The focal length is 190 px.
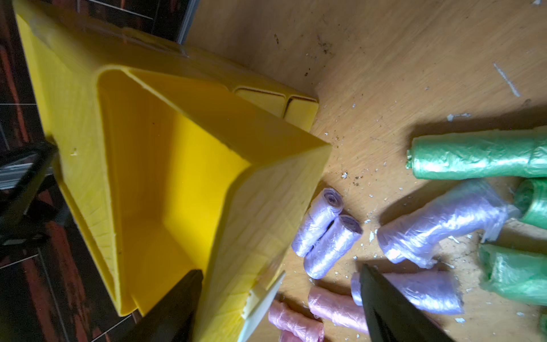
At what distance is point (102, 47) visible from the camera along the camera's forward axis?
4.08 inches

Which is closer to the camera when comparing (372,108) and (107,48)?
(107,48)

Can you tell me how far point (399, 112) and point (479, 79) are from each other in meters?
0.062

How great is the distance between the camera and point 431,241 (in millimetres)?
187

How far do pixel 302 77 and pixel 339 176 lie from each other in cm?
13.6

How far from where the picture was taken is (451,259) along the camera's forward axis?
20.5cm

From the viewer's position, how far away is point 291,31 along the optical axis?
10.27 inches

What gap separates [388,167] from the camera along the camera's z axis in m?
0.223

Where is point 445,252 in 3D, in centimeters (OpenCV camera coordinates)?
(18.3, 8.4, 20.7)

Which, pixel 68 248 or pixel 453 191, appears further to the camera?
pixel 68 248

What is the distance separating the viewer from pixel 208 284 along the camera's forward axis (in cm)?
6.9

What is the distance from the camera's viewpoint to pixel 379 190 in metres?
0.233

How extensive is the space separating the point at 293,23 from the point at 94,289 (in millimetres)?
700

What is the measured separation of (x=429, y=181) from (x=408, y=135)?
1.97 inches

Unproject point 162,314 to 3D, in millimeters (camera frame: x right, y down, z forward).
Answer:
(-43, 50, 71)

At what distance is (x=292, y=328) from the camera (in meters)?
0.324

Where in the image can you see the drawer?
(260, 207)

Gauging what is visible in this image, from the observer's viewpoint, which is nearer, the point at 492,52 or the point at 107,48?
the point at 107,48
